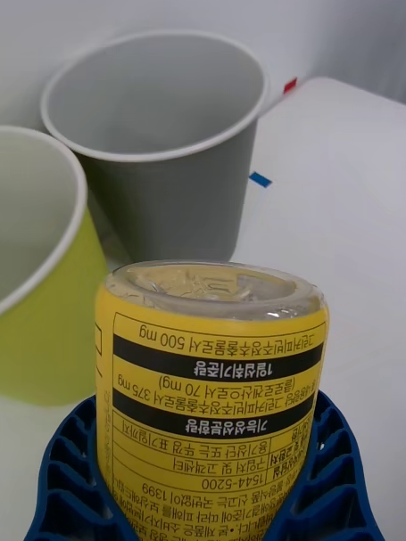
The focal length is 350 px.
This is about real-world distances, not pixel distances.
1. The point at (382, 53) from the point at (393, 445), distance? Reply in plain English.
About 86.5 cm.
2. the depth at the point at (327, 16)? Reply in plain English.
I'd say 62.3 cm.
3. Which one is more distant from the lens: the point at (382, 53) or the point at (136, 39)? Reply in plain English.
the point at (382, 53)
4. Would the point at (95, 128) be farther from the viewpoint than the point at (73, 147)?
yes
